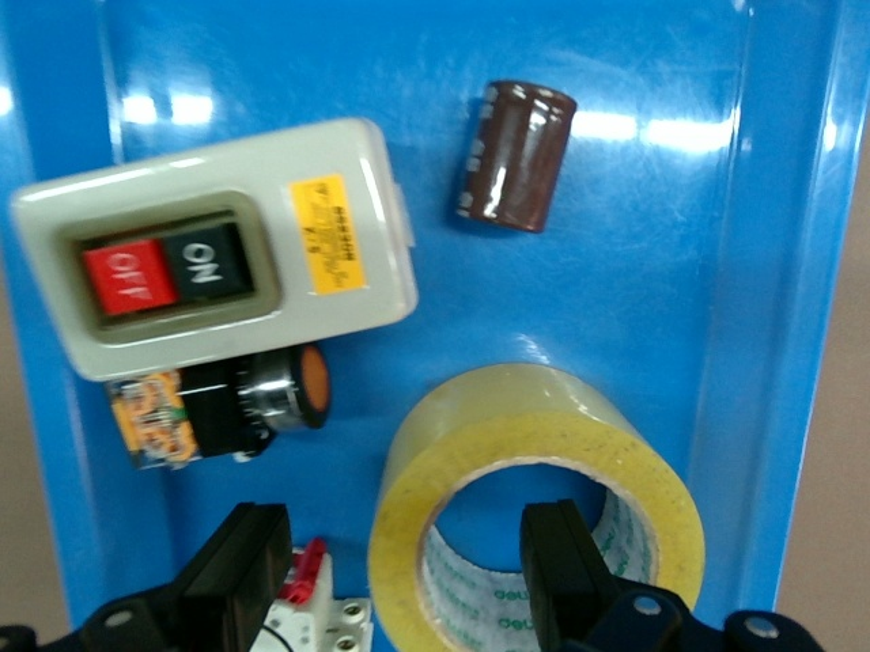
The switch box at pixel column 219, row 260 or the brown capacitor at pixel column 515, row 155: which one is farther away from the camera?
the brown capacitor
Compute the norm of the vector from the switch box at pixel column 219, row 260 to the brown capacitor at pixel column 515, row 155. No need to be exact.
9 cm
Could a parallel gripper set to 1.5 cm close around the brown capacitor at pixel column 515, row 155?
no
